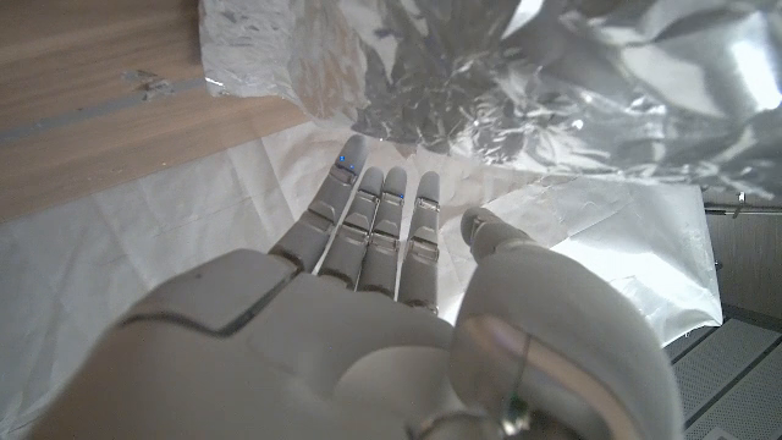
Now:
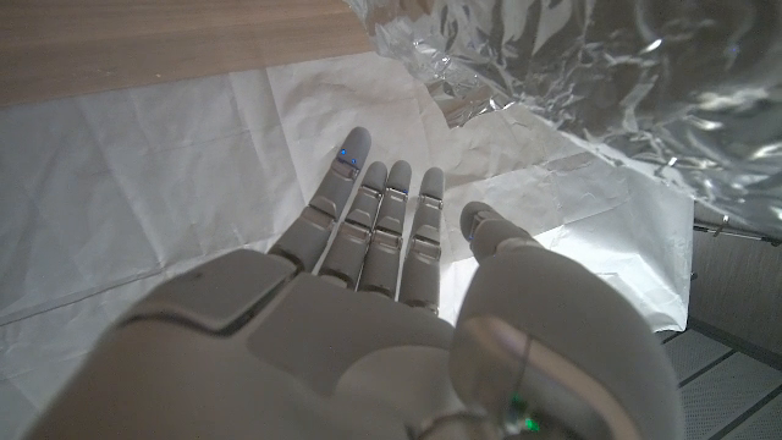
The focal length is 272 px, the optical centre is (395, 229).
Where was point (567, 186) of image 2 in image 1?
[566, 198]
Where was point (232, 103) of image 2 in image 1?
[233, 174]
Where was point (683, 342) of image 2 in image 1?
[727, 335]
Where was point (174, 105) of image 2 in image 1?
[180, 186]
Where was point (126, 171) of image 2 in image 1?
[140, 254]
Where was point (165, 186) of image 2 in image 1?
[177, 261]
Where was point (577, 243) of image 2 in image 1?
[586, 253]
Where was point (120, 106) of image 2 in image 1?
[132, 195]
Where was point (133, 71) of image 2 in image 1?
[141, 165]
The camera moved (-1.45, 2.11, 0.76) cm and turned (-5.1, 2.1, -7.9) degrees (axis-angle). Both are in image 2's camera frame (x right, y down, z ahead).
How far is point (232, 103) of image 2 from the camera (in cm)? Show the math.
Match in image 1: (233, 174)
Lens distortion: small, but non-square pixels can throw off triangulation
Depth ~ 42.0 cm
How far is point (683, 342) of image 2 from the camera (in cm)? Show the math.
Match in image 1: (727, 335)
Lens distortion: small, but non-square pixels can throw off triangulation
Depth ~ 165.2 cm
